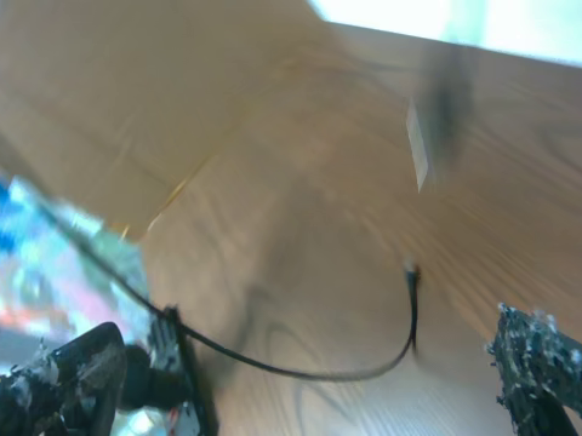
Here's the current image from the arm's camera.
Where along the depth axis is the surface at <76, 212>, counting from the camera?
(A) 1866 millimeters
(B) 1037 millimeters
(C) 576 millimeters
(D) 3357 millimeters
(B)
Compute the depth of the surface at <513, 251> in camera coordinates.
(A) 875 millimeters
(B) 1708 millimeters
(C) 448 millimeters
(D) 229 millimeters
(C)
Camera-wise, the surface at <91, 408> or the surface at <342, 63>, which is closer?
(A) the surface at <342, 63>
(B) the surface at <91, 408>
(B)
